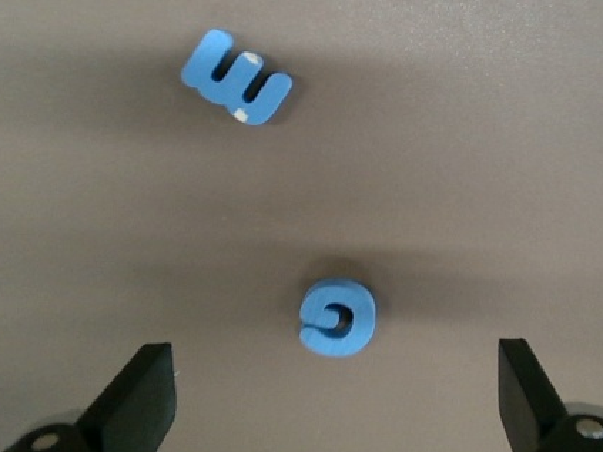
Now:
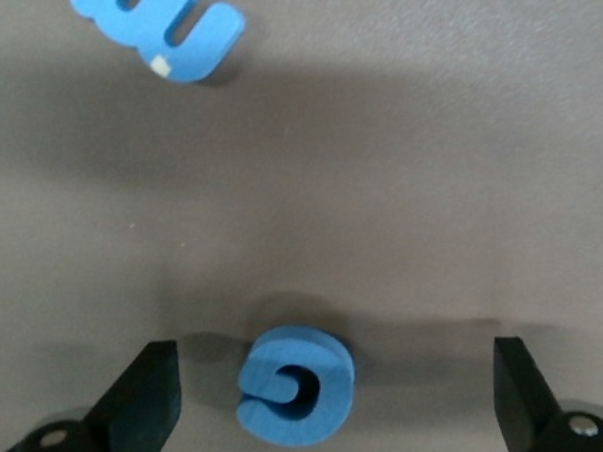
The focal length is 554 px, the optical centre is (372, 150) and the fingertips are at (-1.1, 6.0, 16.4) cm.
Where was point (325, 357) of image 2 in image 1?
[356, 297]
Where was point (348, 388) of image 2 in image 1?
[372, 317]
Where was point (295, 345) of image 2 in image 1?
[336, 290]
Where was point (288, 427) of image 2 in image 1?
[333, 343]
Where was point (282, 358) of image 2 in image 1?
[328, 299]
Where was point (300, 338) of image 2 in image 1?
[339, 285]
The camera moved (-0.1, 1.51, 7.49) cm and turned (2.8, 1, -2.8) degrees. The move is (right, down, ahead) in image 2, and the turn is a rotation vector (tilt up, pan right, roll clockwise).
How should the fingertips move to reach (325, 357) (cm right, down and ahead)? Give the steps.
In image 1: (356, 297)
Lens distortion: small
Without the rotation = (356, 297) rotated by (-2.8, -1, 2.8) degrees = (338, 325)
Disparity in y = 325 - 357 = -32 px
Pixels from centre = 325 - 150 = 175 px
Depth = (focal length × move down - pixels from centre × move ahead) / disparity = (554 × 1.51 - 175 × 7.49) / (-32) = (836.54 - 1310.75) / (-32) = -474.21 / (-32) = 14.8 cm
Right of the camera = (x - centre x) × depth / focal length = (325 - 372) × 14.8 / 554 = -1.3 cm
Down from the camera = (y - centre y) × depth / focal length = (357 - 150) × 14.8 / 554 = 5.5 cm
From the fingertips = (right, down, depth) - fingertips = (-1.3, 5.5, 14.8) - (-1.1, 6.0, 16.4) = (-0.2, -0.5, -1.6) cm
Between the fingers? yes
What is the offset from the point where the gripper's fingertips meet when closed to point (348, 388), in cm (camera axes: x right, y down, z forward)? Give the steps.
In image 1: (372, 317)
Lens distortion: small
Without the rotation = (372, 317) rotated by (-2.8, -1, 2.8) degrees = (353, 347)
Disparity in y = 347 - 388 = -41 px
Pixels from centre = 347 - 150 = 197 px
Depth = (focal length × move down - pixels from centre × move ahead) / disparity = (554 × 1.51 - 197 × 7.49) / (-41) = (836.54 - 1475.53) / (-41) = -638.99 / (-41) = 15.6 cm
Right of the camera = (x - centre x) × depth / focal length = (348 - 372) × 15.6 / 554 = -0.7 cm
Down from the camera = (y - centre y) × depth / focal length = (388 - 150) × 15.6 / 554 = 6.7 cm
From the fingertips = (right, down, depth) - fingertips = (-0.7, 6.7, 15.6) - (-1.1, 6.0, 16.4) = (0.4, 0.7, -0.8) cm
Between the fingers? yes
